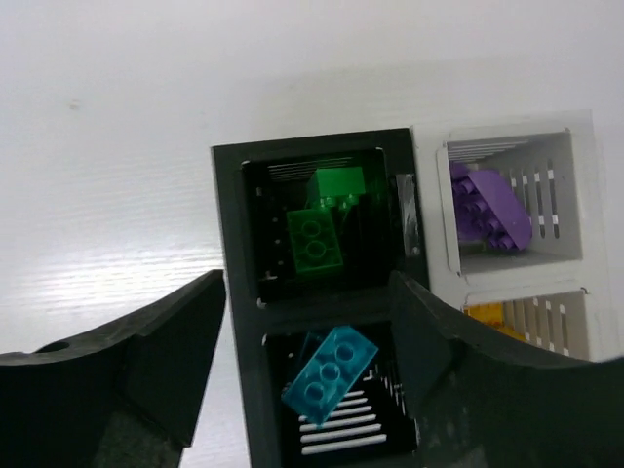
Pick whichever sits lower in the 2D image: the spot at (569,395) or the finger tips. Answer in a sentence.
The spot at (569,395) is lower in the 2D image.
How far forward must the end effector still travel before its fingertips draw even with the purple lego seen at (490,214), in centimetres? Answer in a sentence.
Along where the gripper points, the separation between its tips and the purple lego seen at (490,214) is 9.5 cm.
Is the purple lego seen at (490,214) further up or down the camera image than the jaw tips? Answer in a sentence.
In the camera image, the purple lego seen at (490,214) appears further up.
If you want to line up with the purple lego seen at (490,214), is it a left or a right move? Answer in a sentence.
Relative to the end effector, the purple lego seen at (490,214) falls on the right.
